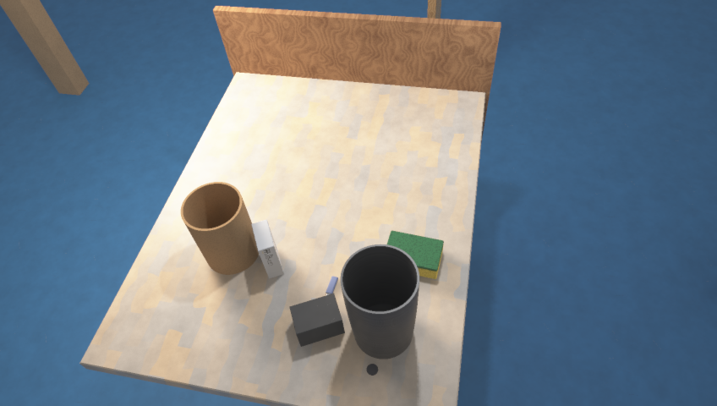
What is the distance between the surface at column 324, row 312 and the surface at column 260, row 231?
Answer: 19.1 cm
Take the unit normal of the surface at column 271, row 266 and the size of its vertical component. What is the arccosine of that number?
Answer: 90 degrees
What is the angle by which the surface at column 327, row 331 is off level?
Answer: 90 degrees
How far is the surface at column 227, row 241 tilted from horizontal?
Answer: 90 degrees
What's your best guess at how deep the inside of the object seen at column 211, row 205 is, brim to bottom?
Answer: 15.0 cm
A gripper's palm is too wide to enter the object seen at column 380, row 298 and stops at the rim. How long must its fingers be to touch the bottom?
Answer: 18.4 cm
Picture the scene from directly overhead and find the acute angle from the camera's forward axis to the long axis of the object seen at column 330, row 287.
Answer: 22 degrees
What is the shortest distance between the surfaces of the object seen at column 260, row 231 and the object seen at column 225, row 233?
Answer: 0.6 cm
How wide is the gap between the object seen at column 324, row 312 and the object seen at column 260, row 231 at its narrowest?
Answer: 10.0 cm
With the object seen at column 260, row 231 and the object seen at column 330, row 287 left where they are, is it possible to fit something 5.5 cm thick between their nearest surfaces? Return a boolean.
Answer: true
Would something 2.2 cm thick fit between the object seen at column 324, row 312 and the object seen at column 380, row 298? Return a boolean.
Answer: false
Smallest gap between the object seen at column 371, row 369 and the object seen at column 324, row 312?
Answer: 7.3 cm
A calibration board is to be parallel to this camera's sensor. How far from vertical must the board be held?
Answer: 52 degrees
